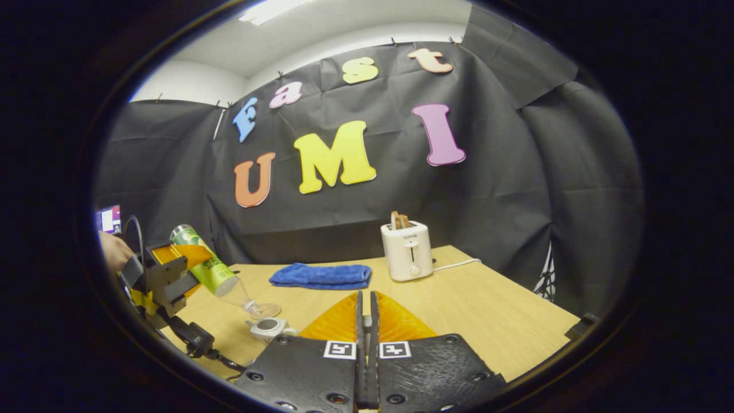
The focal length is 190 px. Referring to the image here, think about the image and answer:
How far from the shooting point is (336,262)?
74.6cm

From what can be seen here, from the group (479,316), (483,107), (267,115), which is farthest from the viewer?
(267,115)

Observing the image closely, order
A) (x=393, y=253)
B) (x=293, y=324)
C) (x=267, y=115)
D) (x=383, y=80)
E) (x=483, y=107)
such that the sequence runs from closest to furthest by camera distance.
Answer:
(x=293, y=324) → (x=393, y=253) → (x=483, y=107) → (x=383, y=80) → (x=267, y=115)

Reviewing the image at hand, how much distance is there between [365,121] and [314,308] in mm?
802

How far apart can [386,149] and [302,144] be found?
0.406 m

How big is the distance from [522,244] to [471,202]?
0.310 metres

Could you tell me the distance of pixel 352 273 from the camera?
51.9cm

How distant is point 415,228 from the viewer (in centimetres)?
46.8

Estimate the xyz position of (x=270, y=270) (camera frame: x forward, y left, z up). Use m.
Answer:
(0.703, 0.442, -0.302)

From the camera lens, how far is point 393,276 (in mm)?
479

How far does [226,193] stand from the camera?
2.788 feet

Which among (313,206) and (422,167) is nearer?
(422,167)

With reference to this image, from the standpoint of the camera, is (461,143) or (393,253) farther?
(461,143)

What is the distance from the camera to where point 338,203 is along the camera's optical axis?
73.4 cm

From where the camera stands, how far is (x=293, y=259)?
77.0cm

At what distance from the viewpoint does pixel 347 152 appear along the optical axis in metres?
0.736

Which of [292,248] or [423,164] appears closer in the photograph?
[423,164]

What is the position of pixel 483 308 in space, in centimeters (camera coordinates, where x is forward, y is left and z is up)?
(24.4, -21.2, -20.3)

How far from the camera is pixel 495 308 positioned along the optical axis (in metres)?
0.227

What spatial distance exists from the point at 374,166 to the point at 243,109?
3.897 ft

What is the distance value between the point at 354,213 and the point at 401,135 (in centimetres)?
40.2

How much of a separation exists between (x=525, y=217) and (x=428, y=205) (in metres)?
0.422

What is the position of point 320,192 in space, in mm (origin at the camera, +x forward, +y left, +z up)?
(756, 205, 90)
